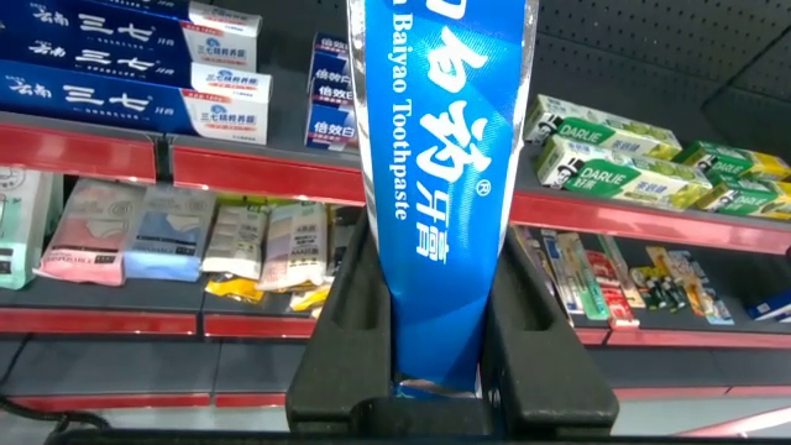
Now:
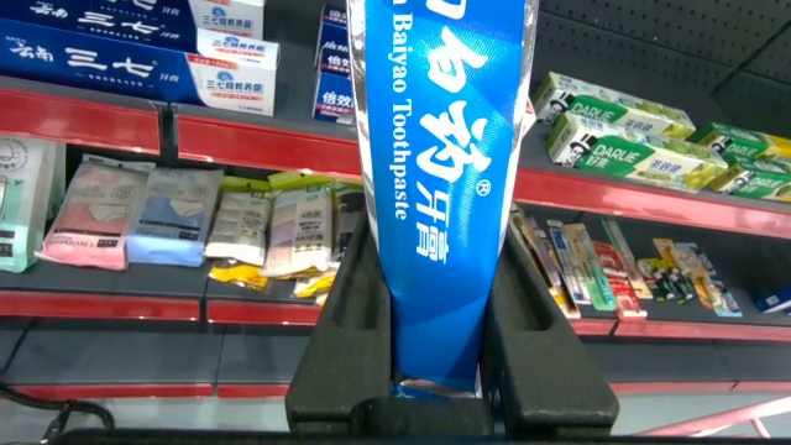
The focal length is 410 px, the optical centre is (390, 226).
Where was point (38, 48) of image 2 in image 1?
[37, 86]
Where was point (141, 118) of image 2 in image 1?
[137, 149]
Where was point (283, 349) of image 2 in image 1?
[280, 359]
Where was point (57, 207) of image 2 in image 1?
[55, 223]
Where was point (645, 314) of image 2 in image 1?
[638, 323]
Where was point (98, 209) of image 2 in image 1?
[95, 225]
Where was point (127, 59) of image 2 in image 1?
[123, 95]
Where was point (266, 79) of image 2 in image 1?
[258, 111]
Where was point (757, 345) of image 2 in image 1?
[750, 350]
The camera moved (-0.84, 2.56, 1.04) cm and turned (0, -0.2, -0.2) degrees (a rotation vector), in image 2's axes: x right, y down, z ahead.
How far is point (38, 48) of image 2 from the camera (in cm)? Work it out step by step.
Match in image 1: (37, 86)
Lens distortion: small
With the camera's turn undone = (37, 86) rotated by (0, 0.2, 0.2) degrees = (40, 85)
Disparity in y = 85 - 48 = 37 px
Pixels from centre = 85 - 226 = -141 px
Depth = (focal length · move down - pixels from centre · move ahead) / disparity = (410 · 2.56 - (-141) · 1.04) / 37 = (1049.6 - (-146.64)) / 37 = 1196.24 / 37 = 32.3 cm
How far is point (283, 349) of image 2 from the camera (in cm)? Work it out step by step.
Match in image 1: (280, 359)
Lens distortion: small
With the camera's turn undone = (280, 359) rotated by (0, 0.2, 0.2) degrees = (281, 358)
Disparity in y = 358 - 349 = 9 px, too small to triangulate
Depth ≈ 107.1 cm
